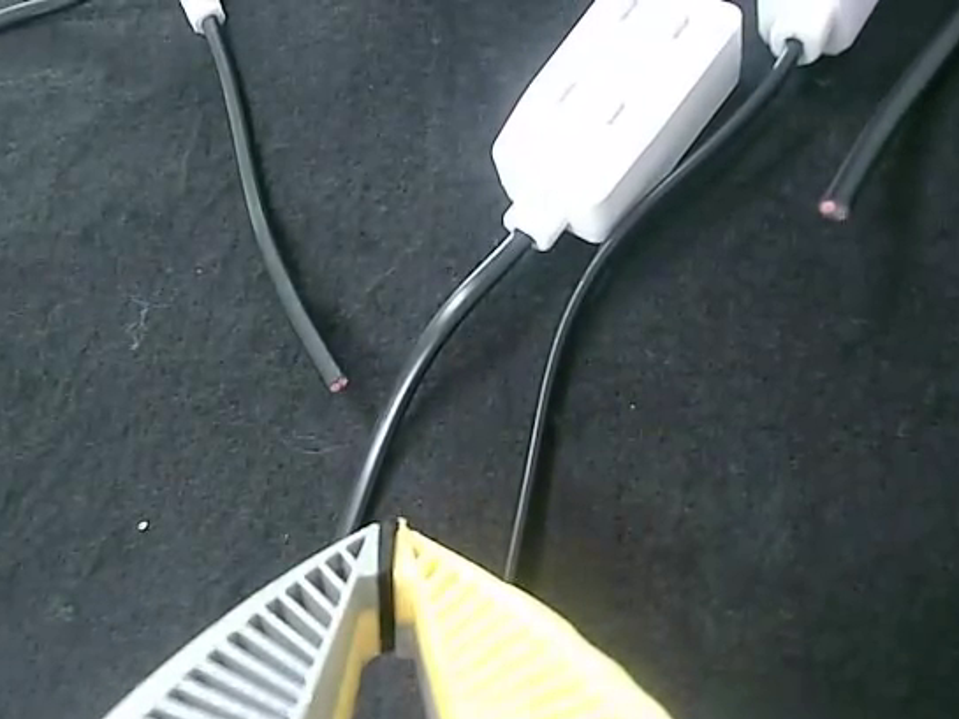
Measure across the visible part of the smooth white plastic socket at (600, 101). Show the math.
True span ~ 3.2 cm
Edges: (549, 62), (678, 160)
Span in the image = sqrt((678 - 549)**2 + (160 - 62)**2) = 162 px
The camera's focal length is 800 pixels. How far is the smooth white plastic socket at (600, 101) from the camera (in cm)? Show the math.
Depth = focal length * true span / span in the image = 800 * 3.2 / 162 = 15.8 cm
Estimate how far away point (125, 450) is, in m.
0.190
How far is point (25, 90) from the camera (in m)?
0.237
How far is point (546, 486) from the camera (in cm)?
15.6
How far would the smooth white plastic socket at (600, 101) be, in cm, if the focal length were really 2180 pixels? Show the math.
Depth = focal length * true span / span in the image = 2180 * 3.2 / 162 = 43.1 cm
